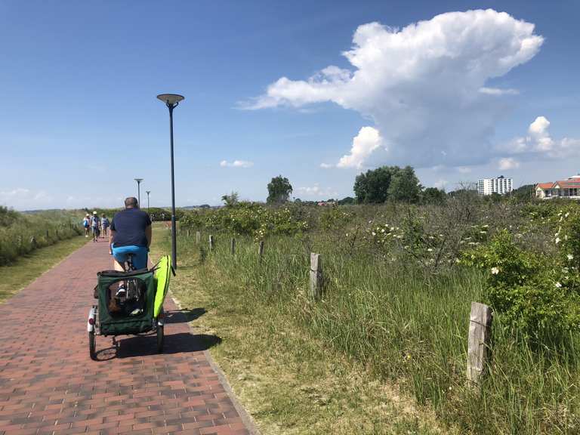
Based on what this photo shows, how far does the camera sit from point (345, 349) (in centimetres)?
505

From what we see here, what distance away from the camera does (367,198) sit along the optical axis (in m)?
79.3

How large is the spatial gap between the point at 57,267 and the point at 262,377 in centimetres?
1221

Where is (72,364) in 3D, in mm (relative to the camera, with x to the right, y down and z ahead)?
(-2595, 1749, 5180)

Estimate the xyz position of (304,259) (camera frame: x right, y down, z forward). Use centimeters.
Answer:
(29, 83, 858)

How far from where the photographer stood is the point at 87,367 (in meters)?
5.08

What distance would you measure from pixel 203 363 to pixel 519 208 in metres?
9.10

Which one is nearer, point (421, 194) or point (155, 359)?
point (155, 359)

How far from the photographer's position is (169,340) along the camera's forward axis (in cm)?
615

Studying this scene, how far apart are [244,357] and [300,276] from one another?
2769 mm

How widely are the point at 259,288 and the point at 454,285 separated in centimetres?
381

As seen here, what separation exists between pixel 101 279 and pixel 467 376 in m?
4.18

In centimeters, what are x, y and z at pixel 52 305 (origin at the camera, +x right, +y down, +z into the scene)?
(-462, 171, 847)

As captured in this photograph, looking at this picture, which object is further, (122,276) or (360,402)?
(122,276)

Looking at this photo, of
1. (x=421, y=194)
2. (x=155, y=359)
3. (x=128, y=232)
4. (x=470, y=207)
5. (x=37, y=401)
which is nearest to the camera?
(x=37, y=401)

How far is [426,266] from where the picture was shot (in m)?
6.80

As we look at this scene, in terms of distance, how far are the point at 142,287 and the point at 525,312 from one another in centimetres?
421

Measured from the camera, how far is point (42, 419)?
3.81m

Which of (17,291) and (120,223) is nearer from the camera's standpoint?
(120,223)

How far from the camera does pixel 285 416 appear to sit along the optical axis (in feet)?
12.6

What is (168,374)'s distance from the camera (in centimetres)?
486

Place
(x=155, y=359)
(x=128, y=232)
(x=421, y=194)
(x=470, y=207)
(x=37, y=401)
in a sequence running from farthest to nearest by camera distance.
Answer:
(x=421, y=194), (x=470, y=207), (x=128, y=232), (x=155, y=359), (x=37, y=401)

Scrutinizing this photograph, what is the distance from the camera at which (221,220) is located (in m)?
19.9
